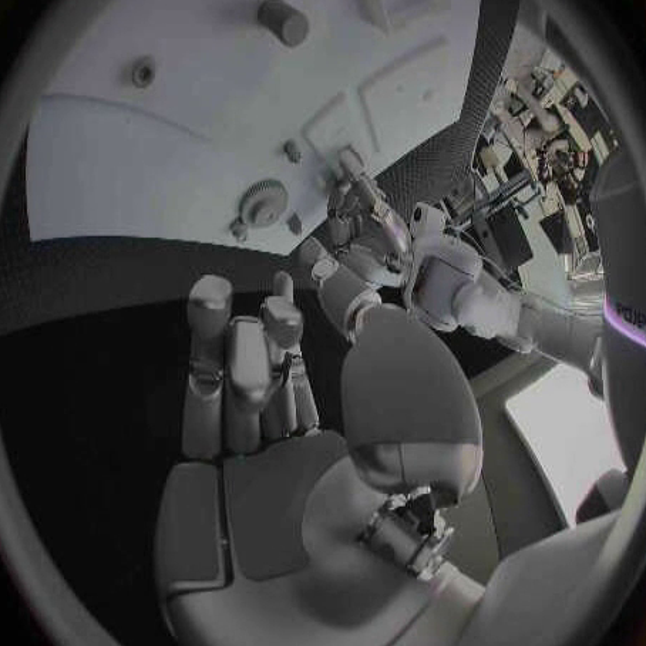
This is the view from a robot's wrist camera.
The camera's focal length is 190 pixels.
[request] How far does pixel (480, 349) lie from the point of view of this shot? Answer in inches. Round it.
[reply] As far as I can tell, pixel (480, 349) is 83 inches from the camera.
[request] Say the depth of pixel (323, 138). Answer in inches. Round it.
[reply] Seen from the camera, pixel (323, 138) lies at a depth of 6 inches.
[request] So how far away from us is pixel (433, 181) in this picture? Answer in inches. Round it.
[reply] The camera sees pixel (433, 181) at a depth of 15 inches.
